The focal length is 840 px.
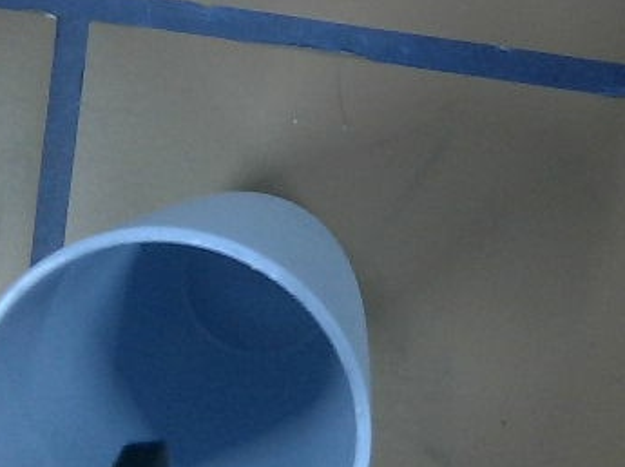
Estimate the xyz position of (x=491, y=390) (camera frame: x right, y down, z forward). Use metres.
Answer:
(0.055, 0.048, 0.262)

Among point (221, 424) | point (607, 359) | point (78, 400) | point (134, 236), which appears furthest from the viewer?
point (607, 359)

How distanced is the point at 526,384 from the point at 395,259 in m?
0.056

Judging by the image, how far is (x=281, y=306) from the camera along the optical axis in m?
0.262

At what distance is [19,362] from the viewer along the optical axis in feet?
0.591

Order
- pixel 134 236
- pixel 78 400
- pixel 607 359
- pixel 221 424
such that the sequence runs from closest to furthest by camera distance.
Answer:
pixel 134 236 → pixel 78 400 → pixel 221 424 → pixel 607 359

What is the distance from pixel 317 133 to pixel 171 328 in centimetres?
7.3

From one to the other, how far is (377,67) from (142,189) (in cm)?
8.1

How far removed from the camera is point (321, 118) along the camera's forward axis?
25.0 cm

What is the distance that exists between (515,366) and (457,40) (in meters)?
0.101

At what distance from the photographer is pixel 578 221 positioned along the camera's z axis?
0.248 meters

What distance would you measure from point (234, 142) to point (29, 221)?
0.228 feet

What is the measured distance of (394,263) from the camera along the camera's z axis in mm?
257

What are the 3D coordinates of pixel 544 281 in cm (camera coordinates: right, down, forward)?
(7.0, 1.4, 25.3)

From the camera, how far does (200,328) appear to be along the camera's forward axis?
26.6cm

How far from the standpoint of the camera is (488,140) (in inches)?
9.68

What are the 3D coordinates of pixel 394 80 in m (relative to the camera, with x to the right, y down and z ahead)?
(0.024, -0.045, 0.245)

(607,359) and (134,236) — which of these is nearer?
(134,236)

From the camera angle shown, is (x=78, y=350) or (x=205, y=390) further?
(x=205, y=390)

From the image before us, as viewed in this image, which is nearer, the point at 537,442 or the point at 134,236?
the point at 134,236

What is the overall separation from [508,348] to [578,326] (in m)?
0.022

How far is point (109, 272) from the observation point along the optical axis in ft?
0.739

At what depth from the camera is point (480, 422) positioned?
265 millimetres
